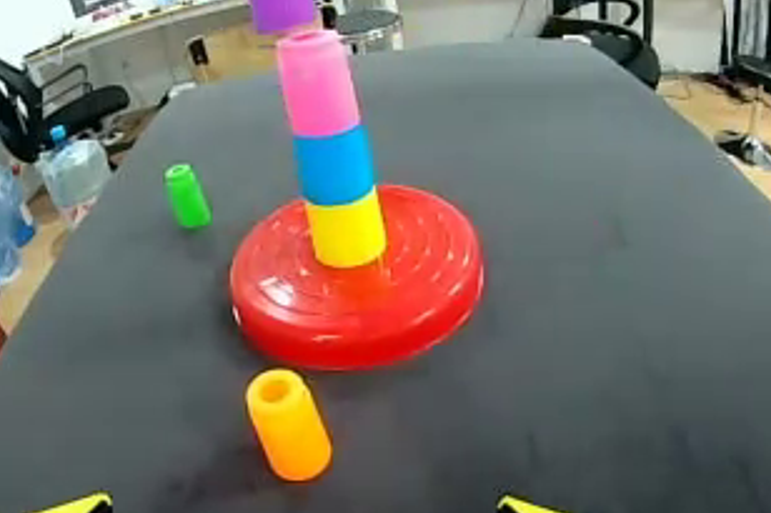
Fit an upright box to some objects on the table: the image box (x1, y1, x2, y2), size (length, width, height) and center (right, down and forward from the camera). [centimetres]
orange plastic cup: [245, 370, 333, 480], [2.9, 2.7, 5.5], [-4.3, 8.2, 23.8] cm

